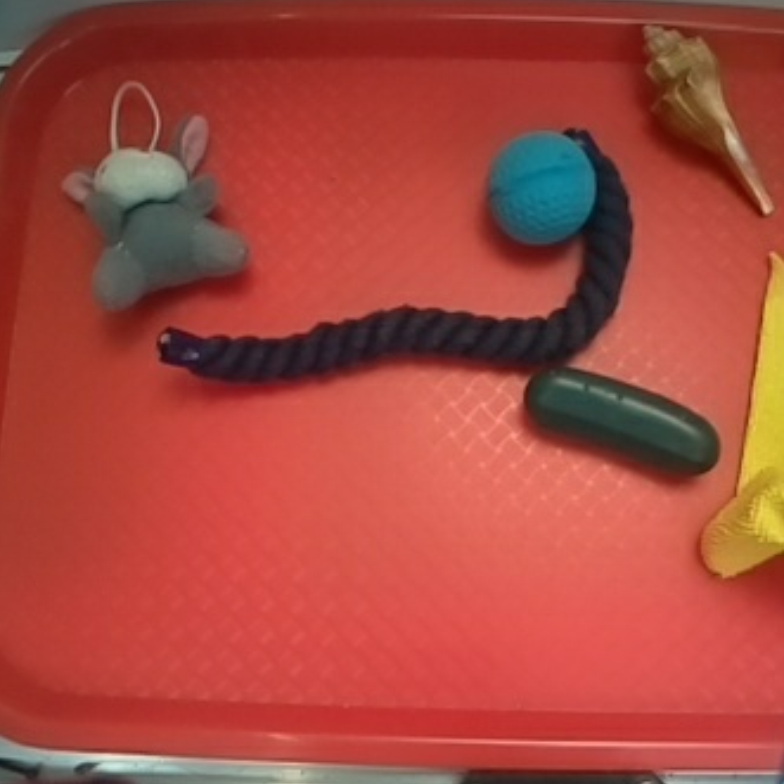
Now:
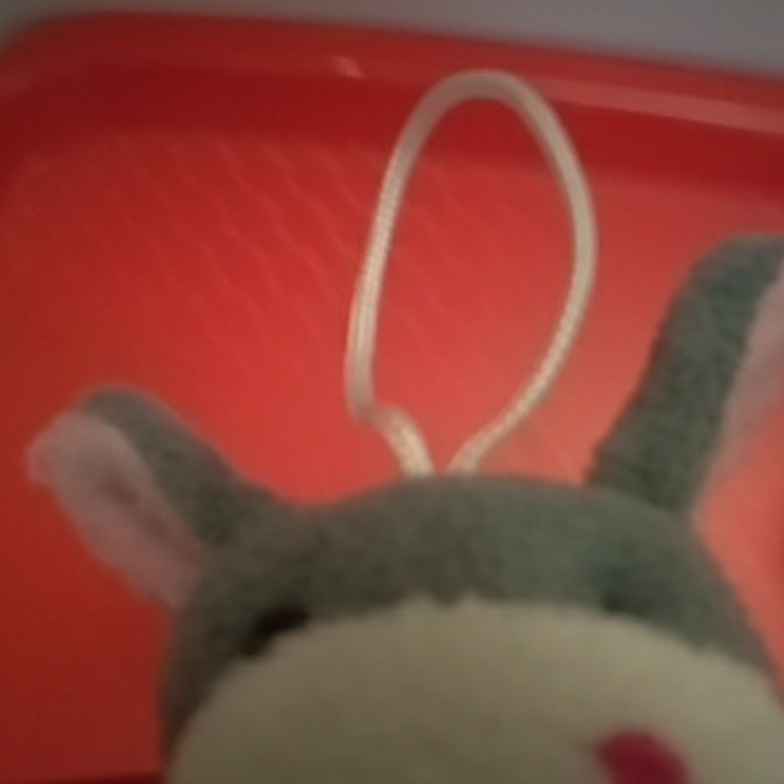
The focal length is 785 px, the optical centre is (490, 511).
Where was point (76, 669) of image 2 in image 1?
[109, 322]
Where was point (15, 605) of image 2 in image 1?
[76, 295]
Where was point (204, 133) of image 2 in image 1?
[163, 61]
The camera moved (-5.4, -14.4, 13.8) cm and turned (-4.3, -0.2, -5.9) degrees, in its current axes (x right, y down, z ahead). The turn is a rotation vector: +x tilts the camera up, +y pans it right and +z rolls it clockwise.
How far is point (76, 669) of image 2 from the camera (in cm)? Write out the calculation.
Match in image 1: (109, 322)
Lens distortion: too large to triangulate
Estimated depth: about 15.8 cm
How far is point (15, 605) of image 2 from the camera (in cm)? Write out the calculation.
Match in image 1: (76, 295)
Lens distortion: too large to triangulate
Estimated depth: about 15.8 cm
